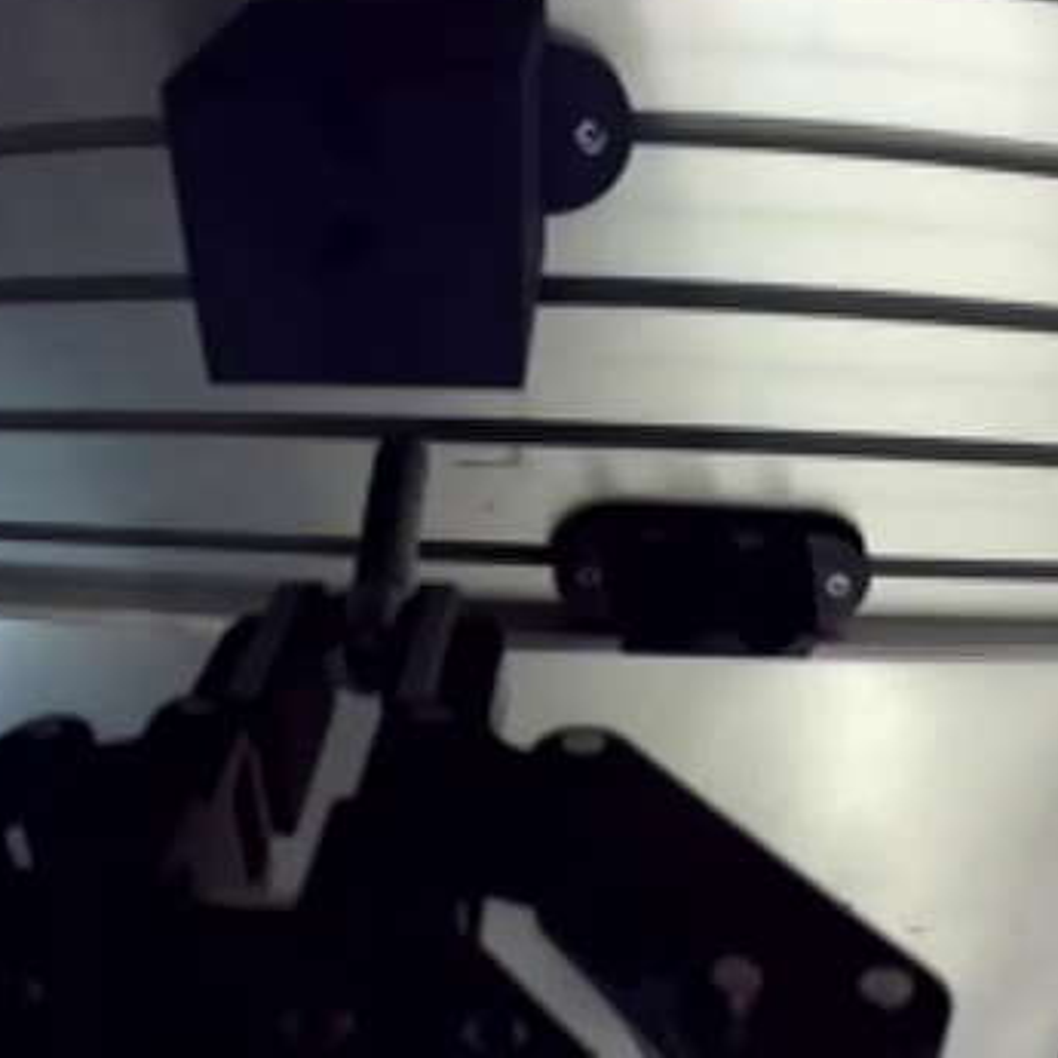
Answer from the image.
length of the low black holder (inches) = 4.1
the low black holder - width (inches) = 1.8
the low black holder distance to camera (inches) = 14.6
